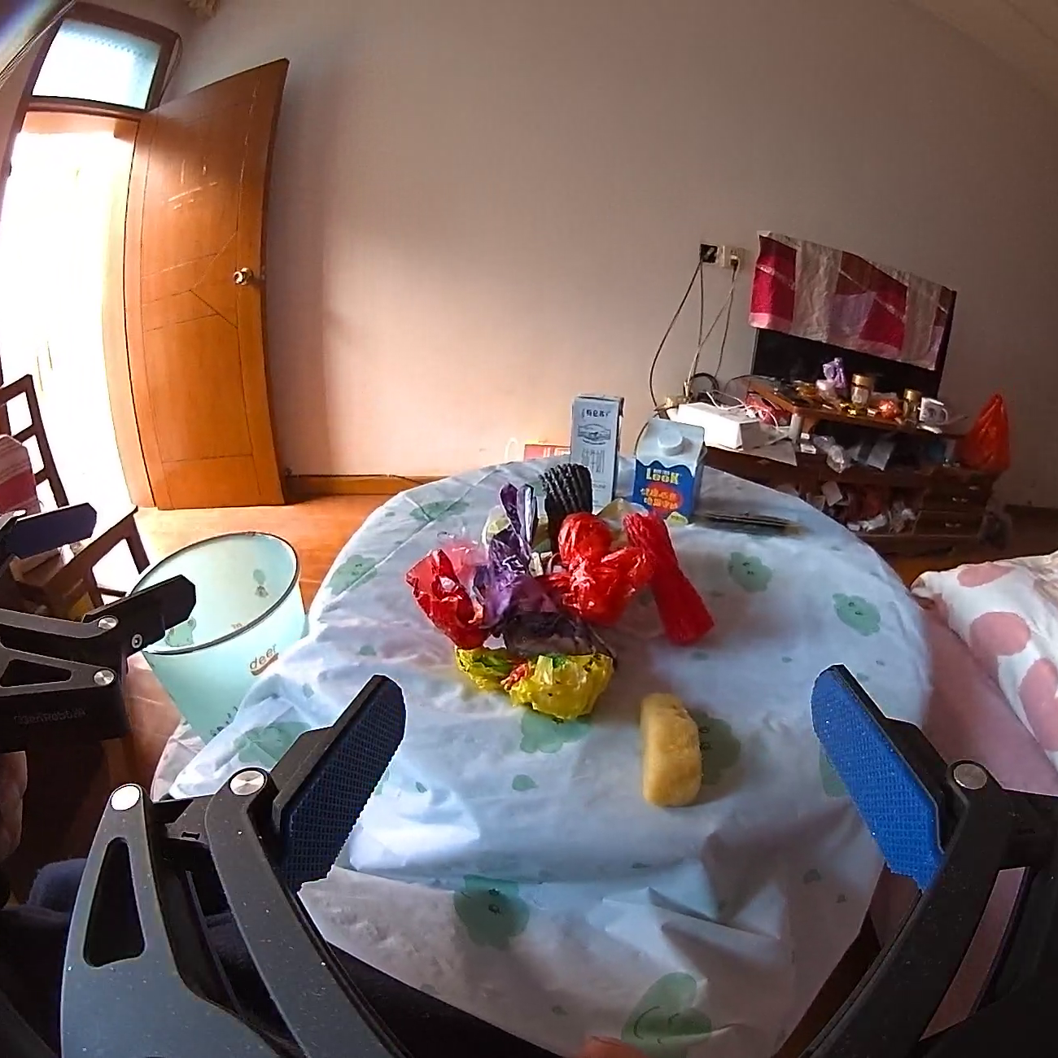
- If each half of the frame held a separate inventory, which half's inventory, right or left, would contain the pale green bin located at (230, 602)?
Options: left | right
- left
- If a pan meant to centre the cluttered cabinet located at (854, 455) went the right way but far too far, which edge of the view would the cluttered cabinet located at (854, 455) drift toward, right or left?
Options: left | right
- left
